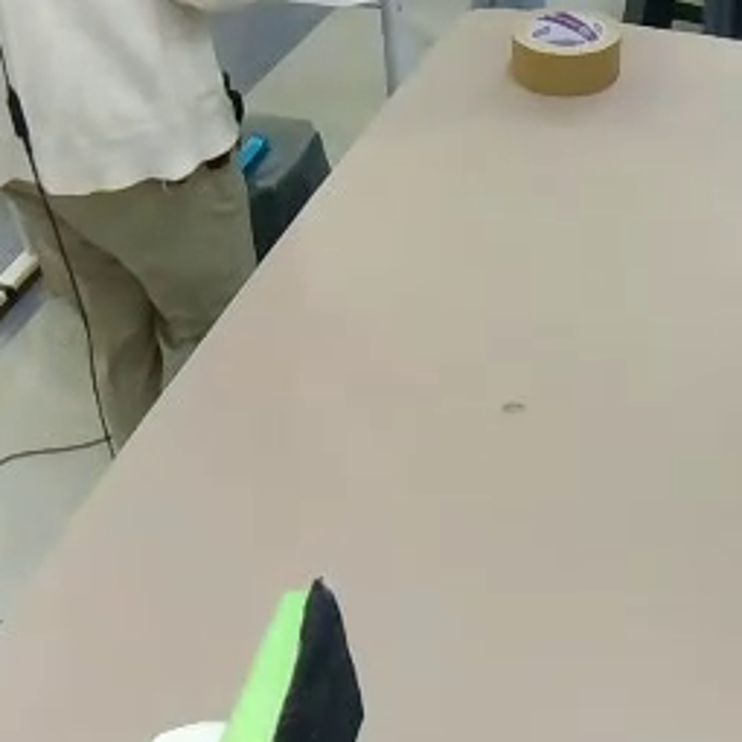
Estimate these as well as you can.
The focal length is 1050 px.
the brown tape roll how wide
10.6 centimetres

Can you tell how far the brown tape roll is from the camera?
100.3 centimetres

